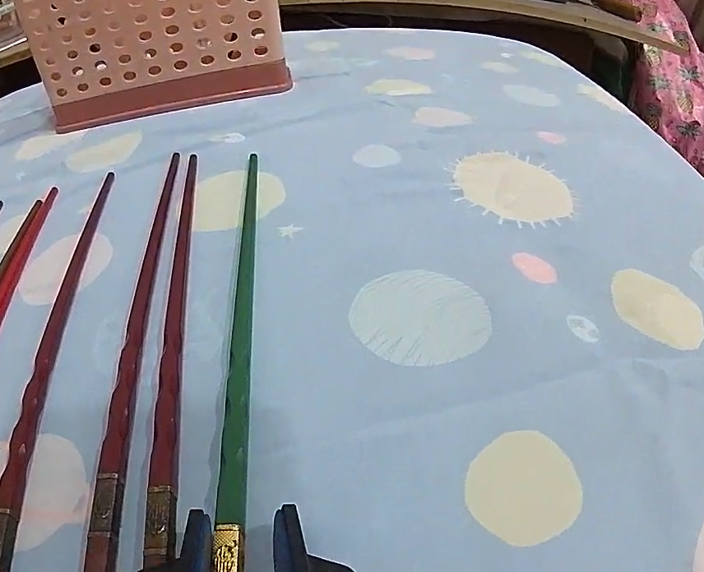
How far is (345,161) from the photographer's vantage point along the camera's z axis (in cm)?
26.0

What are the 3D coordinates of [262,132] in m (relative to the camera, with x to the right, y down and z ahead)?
(-0.049, -0.093, 0.292)

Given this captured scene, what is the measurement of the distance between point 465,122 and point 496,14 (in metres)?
0.497

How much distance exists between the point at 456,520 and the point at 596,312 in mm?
103

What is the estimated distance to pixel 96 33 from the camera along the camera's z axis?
0.297 m

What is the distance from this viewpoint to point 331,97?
1.102ft

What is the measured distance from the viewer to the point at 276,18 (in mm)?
326

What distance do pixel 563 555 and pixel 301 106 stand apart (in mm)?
294

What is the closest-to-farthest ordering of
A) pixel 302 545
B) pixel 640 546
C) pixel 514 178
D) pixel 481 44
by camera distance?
pixel 302 545, pixel 640 546, pixel 514 178, pixel 481 44

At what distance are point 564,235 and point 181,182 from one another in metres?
0.187

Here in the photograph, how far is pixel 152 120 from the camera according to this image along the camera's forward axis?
0.321 metres

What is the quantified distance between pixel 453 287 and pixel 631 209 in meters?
0.131

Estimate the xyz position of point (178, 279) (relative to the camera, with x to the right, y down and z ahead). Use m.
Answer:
(-0.066, -0.004, 0.190)

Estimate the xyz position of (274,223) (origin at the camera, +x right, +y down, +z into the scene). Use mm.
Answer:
(-33, -27, 219)

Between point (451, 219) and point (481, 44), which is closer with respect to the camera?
point (451, 219)

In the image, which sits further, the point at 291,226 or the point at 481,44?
the point at 481,44

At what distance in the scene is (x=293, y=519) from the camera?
103 mm

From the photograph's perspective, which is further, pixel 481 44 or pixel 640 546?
pixel 481 44

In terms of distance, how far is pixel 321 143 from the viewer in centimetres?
27.7

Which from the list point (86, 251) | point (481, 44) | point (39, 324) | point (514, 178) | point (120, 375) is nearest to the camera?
point (120, 375)

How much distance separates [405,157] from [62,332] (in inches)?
7.34

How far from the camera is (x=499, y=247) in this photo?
0.207m

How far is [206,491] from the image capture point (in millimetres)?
126
